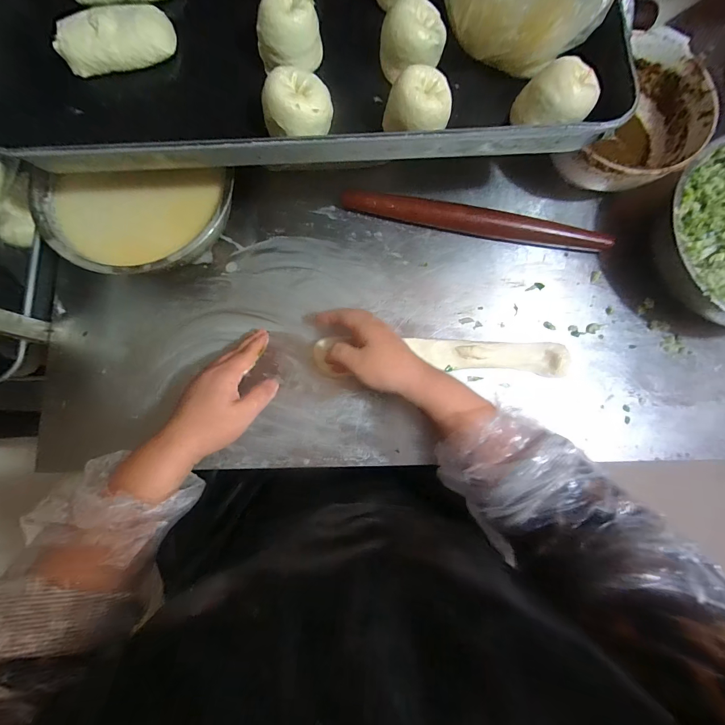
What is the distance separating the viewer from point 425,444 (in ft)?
1.331

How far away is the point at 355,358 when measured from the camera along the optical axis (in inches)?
13.20

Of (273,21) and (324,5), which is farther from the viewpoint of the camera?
(324,5)

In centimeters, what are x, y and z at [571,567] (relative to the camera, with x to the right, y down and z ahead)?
(14.5, 14.2, 23.7)

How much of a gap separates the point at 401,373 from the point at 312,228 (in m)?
0.254

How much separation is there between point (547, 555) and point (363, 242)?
0.382m

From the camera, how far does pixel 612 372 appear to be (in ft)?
1.403

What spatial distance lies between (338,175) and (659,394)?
1.611ft

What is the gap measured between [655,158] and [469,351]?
343 mm

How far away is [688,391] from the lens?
42.4cm

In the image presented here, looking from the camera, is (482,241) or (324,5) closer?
(482,241)

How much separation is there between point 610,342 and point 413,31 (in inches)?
15.90

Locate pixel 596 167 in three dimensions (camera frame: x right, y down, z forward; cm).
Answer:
(26.3, -22.0, 38.4)

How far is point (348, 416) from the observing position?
0.418 m

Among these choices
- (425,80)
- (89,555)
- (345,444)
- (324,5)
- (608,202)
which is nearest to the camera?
(89,555)

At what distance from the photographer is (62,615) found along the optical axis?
9.11 inches

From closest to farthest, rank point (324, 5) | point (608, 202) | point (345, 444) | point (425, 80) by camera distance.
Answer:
point (425, 80) → point (345, 444) → point (608, 202) → point (324, 5)

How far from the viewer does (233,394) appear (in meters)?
0.331

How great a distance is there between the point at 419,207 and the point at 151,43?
1.094 feet

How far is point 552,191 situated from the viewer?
1.550ft

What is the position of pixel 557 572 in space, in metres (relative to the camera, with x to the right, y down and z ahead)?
(0.138, 0.149, 0.242)

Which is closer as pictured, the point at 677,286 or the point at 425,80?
the point at 425,80

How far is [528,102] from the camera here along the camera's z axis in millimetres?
330
